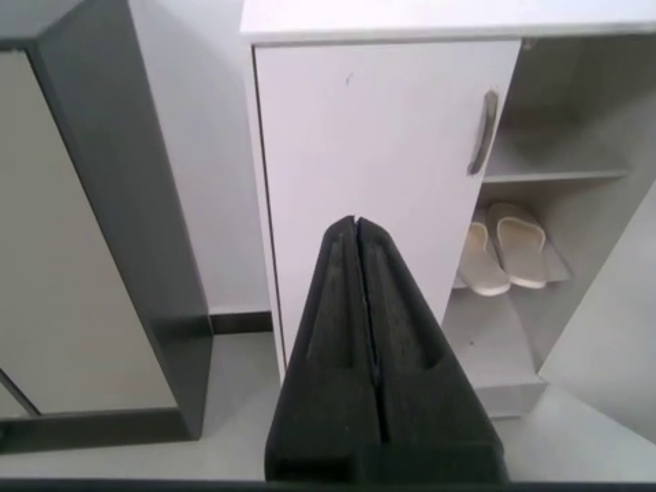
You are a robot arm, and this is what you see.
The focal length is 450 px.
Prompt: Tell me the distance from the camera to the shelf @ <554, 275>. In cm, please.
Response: About 73.9 centimetres.

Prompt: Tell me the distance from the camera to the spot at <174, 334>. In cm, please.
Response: About 76.7 centimetres.

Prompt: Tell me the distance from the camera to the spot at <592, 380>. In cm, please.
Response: About 76.0 centimetres.

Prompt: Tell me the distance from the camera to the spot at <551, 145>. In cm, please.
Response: About 64.6 centimetres.

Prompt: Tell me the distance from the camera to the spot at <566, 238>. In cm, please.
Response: About 74.7 centimetres.

